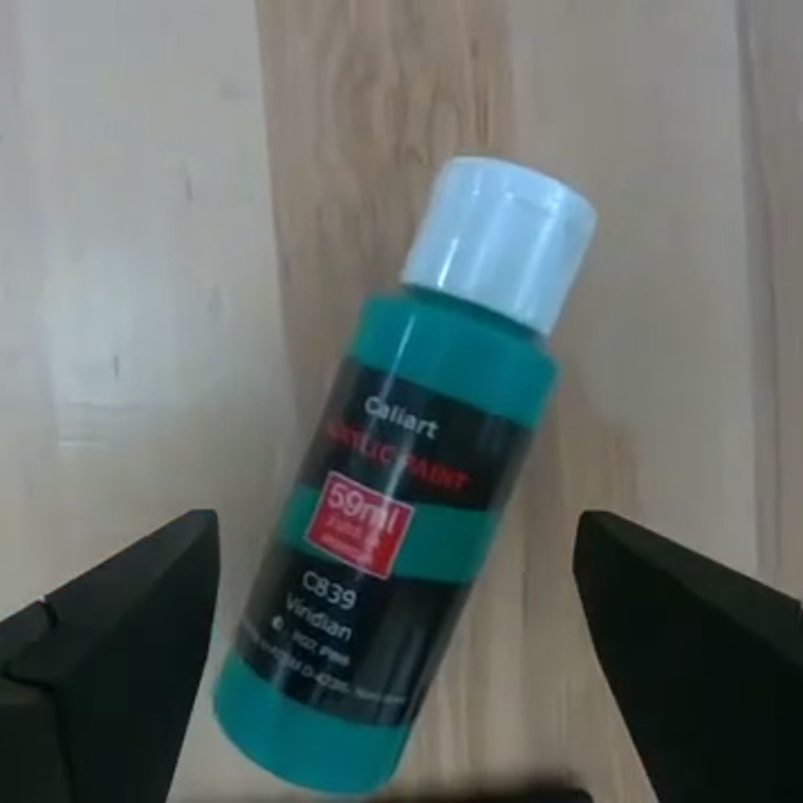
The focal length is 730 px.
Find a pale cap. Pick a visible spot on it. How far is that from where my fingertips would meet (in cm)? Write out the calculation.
Where the fingertips would meet: pixel (415, 533), depth ≈ 11.0 cm
Pale cap: pixel (508, 232), depth ≈ 10.9 cm
Ahead = object depth - fingertip depth = 10.9 - 11.0 = -0.1 cm
Right of the fingertips ≈ 1.4 cm
Down from the fingertips ≈ -4.5 cm
Total distance = √(ahead² + right² + down²) = √((-0.1)² + 1.4² + (-4.5)²) = 4.7 cm
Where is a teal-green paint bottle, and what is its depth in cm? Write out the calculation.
Pixel: (389, 534)
Opposite edges: (316, 438), (499, 511)
Apparent span = √((499 - 316)² + (511 - 438)²) = 197 px
Physical span ≈ 3.0 cm
Depth = focal length · physical span / apparent span = 730 · 3.0 / 197 = 11.1 cm
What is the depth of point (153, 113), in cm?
13.6
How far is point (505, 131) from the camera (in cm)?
13.9
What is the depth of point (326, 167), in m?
0.138
